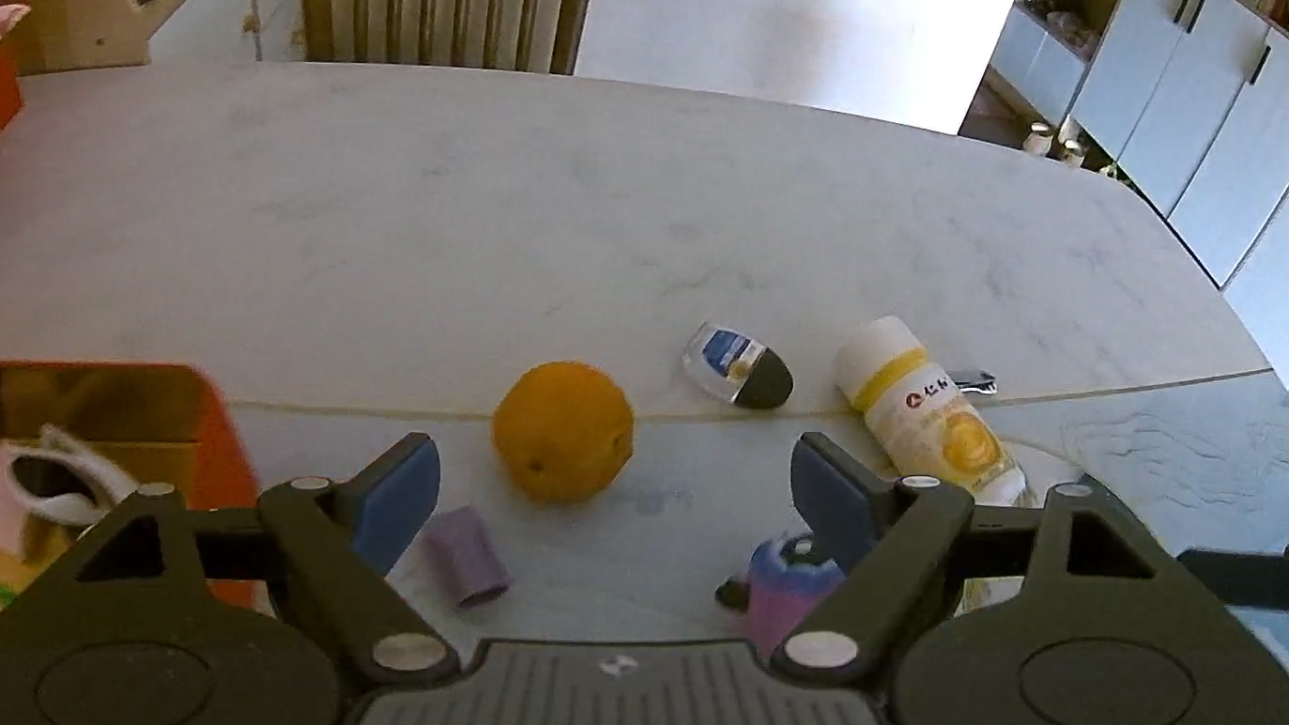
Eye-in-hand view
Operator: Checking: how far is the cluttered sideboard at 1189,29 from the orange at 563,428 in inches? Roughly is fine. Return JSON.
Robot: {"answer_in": 99}
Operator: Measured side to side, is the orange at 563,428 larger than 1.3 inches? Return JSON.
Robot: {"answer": true}
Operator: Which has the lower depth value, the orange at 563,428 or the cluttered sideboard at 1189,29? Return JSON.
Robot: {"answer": "orange"}
